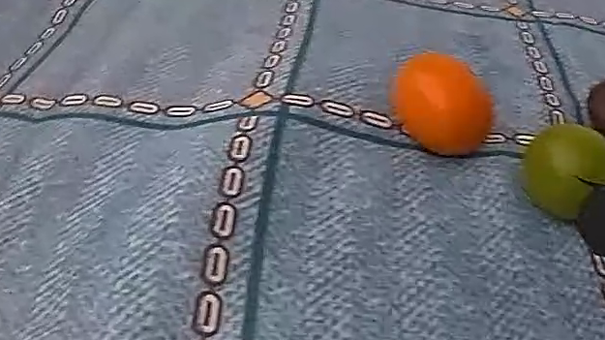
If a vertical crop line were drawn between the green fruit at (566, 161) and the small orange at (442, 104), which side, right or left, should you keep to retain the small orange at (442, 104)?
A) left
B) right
A
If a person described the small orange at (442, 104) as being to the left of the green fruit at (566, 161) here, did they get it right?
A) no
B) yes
B
